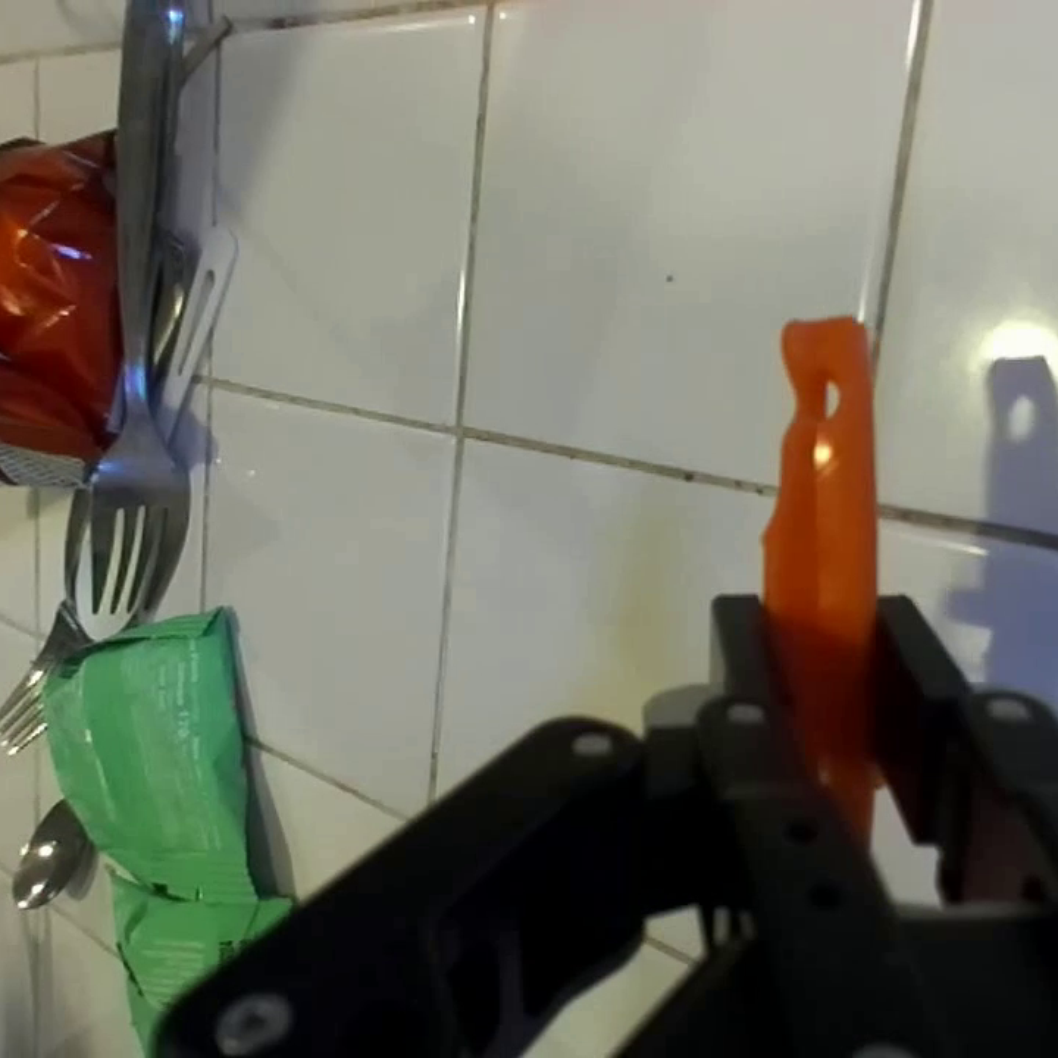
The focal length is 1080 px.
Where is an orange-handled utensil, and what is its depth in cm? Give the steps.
Position in the image: (823, 526)
Edges: (764, 577), (876, 577)
Size in pixels = 876 - 764 = 112 px
Physical size ~ 1.6 cm
Distance = focal length * physical size / size in pixels = 1080 * 1.6 / 112 = 15.4 cm
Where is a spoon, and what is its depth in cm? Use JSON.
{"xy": [59, 847], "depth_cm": 41.1}
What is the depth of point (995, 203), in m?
0.196
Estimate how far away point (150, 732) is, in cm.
34.5
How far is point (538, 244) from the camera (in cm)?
26.0
